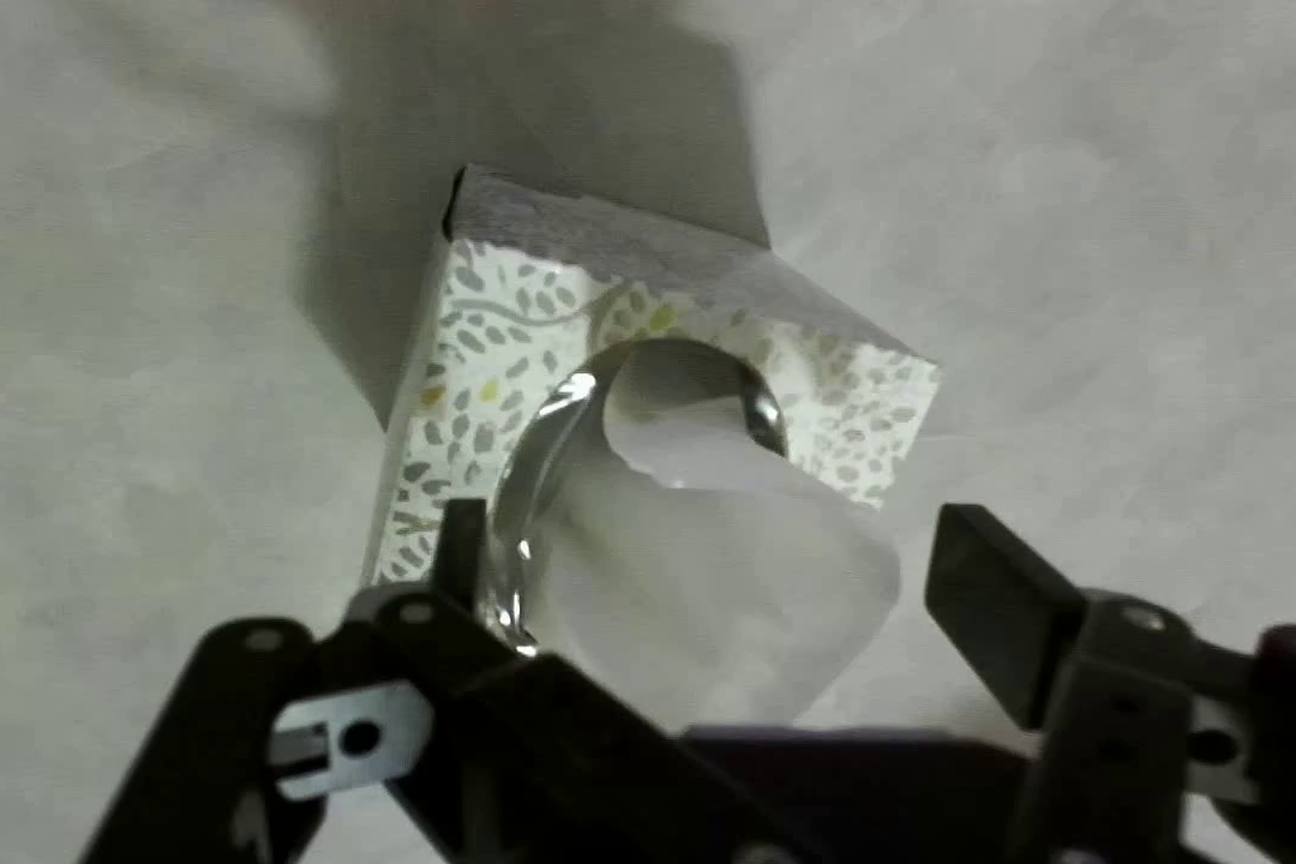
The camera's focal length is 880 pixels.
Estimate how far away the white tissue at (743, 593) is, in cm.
18.7
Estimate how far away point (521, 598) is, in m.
0.214
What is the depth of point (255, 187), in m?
0.299
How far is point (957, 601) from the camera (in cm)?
15.0
